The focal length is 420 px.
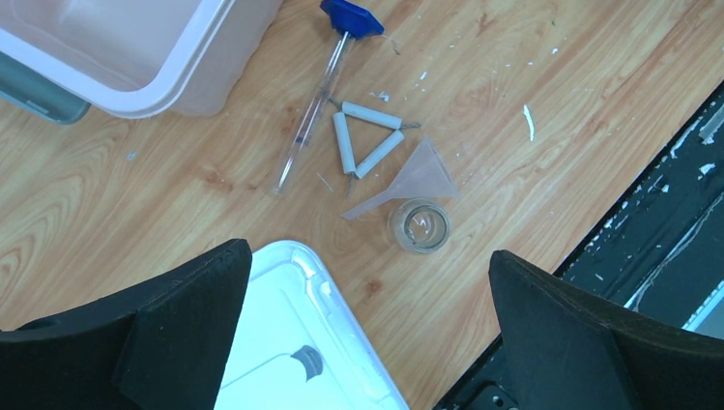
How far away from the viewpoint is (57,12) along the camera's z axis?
1.181 ft

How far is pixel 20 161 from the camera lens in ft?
1.222

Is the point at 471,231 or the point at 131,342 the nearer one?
the point at 131,342

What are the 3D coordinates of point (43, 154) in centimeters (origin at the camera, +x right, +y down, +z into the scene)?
(-28.4, -4.5, 37.3)

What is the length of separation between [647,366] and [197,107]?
0.321 metres

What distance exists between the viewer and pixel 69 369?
0.062 meters

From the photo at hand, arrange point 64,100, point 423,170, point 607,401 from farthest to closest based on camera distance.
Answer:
point 423,170 → point 64,100 → point 607,401

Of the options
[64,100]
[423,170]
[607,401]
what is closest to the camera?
[607,401]

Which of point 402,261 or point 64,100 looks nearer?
point 64,100

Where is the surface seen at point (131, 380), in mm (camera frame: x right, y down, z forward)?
(-43, 33, 79)

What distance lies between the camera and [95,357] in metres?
0.068

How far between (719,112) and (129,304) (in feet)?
1.637

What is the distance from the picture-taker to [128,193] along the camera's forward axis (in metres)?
0.374

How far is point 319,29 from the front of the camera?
0.377m

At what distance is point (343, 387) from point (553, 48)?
36.4 centimetres

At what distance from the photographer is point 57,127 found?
373mm

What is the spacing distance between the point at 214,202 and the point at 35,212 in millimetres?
159

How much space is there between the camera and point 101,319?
3.06 inches

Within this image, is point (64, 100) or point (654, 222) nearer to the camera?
point (64, 100)

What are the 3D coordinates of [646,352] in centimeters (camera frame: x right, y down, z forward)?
(4.4, 2.3, 6.3)

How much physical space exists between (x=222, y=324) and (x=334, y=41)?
0.314m

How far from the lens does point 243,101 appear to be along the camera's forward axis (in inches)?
14.79

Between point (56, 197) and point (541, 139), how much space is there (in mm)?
442
